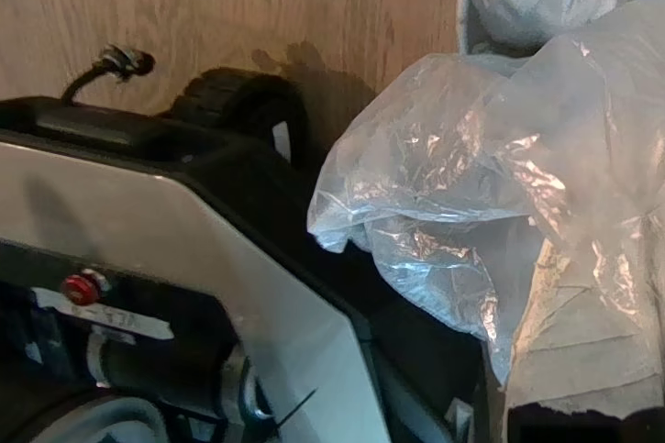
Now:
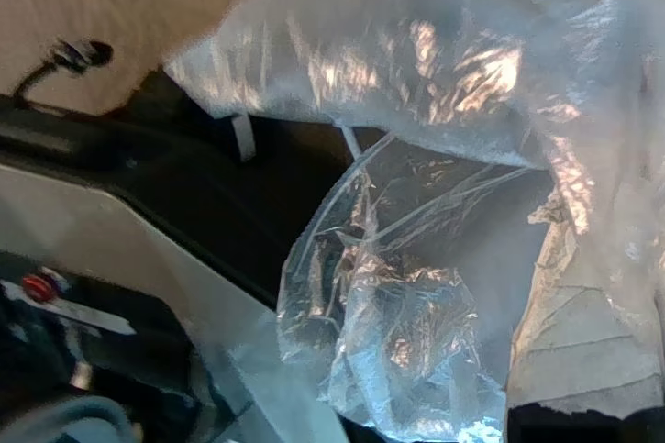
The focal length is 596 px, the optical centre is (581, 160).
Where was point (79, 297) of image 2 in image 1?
[118, 300]
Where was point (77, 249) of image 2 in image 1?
[128, 244]
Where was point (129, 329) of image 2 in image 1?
[168, 333]
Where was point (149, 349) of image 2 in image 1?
[178, 362]
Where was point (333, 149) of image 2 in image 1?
hidden
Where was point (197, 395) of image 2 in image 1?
[226, 411]
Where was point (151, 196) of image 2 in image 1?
[214, 185]
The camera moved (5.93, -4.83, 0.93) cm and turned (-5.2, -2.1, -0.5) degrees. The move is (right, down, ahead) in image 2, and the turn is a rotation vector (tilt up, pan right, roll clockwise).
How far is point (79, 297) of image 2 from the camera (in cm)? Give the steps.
Match in image 1: (118, 300)
Lens distortion: small
With the camera's turn undone = (118, 300) rotated by (5.2, 2.1, 0.5) degrees = (158, 237)
Shift in x = 158 - 79 = 79 px
Pixels from centre = 158 - 581 = -423 px
Depth = (focal length * move right - pixels from centre * move ahead) / shift = (596 * 5.93 - (-423) * 0.93) / 79 = (3534.28 - (-393.39)) / 79 = 3927.67 / 79 = 49.7 cm
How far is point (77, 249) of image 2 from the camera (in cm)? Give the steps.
Match in image 1: (128, 244)
Lens distortion: small
With the camera's turn undone = (128, 244) rotated by (5.2, 2.1, 0.5) degrees = (165, 184)
Shift in x = 165 - 77 = 88 px
Pixels from centre = 165 - 581 = -416 px
Depth = (focal length * move right - pixels from centre * move ahead) / shift = (596 * 5.93 - (-416) * 0.93) / 88 = (3534.28 - (-386.88)) / 88 = 3921.16 / 88 = 44.6 cm
